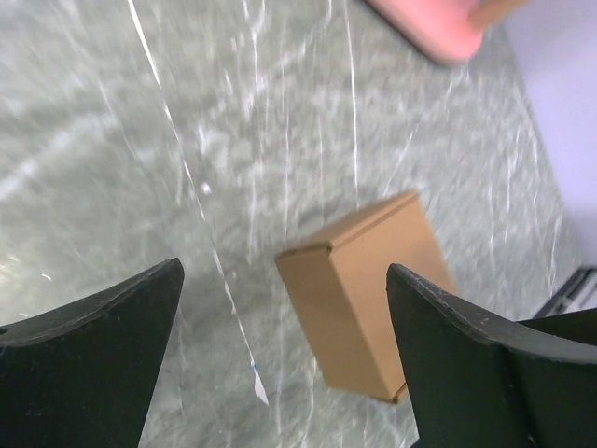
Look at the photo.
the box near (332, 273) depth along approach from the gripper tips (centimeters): 3.9
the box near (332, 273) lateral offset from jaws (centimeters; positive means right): +2.7
